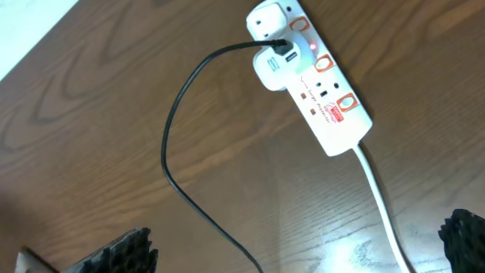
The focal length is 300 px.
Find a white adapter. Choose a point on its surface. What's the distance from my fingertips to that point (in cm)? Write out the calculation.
Where the fingertips would meet: pixel (285, 245), depth ≈ 9.5 cm
White adapter: pixel (296, 68), depth ≈ 33.1 cm
Forward = object depth - fingertip depth = 33.1 - 9.5 = 23.6 cm
Right of the fingertips ≈ 1.1 cm
Down from the fingertips ≈ -11.0 cm
Distance = √(forward² + right² + down²) = √(23.6² + 1.1² + (-11.0)²) = 26.1 cm
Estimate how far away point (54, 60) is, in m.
0.506
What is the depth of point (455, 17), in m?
0.328
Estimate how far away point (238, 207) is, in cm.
43.2
